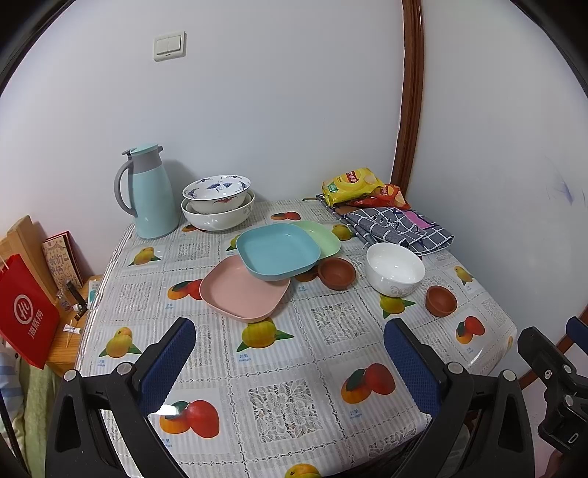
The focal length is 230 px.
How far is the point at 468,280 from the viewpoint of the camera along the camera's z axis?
0.416m

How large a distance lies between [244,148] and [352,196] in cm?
34.8

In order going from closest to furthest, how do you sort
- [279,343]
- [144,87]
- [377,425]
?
[377,425], [279,343], [144,87]

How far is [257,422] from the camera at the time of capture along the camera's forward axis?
21.9 cm

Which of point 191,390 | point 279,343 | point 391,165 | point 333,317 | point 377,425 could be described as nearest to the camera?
point 377,425

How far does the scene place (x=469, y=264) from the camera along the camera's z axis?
1.829 feet

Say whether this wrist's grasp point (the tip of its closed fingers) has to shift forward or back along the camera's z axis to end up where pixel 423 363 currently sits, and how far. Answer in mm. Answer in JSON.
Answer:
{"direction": "back", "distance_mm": 61}

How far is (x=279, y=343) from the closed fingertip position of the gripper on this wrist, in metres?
0.208

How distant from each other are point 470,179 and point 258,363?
0.736 m

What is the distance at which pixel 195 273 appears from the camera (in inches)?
16.69

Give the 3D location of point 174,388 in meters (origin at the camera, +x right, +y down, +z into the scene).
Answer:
(-0.157, 0.179, 0.239)

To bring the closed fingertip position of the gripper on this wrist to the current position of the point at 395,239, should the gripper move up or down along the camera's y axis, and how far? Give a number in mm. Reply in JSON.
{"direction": "up", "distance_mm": 70}

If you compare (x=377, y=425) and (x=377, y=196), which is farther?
(x=377, y=196)

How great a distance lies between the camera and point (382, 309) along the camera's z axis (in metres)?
0.373

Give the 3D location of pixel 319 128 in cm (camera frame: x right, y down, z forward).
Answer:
(9.3, -40.1, 62.7)

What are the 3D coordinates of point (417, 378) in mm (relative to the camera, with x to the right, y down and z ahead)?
(51, 49, 71)

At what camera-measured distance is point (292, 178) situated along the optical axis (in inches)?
27.54

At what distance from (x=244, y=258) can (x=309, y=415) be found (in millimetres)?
274

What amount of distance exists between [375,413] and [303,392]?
0.102 meters

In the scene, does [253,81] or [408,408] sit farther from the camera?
[253,81]

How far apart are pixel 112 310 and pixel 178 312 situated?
0.148 m

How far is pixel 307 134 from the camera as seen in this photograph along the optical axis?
62.9 centimetres

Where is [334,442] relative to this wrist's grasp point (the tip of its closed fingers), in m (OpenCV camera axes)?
(0.053, 0.189, 0.068)

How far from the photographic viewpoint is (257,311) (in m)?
0.356

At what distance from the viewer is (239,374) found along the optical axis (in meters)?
0.271

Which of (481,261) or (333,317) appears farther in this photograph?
(481,261)

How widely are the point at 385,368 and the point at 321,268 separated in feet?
0.694
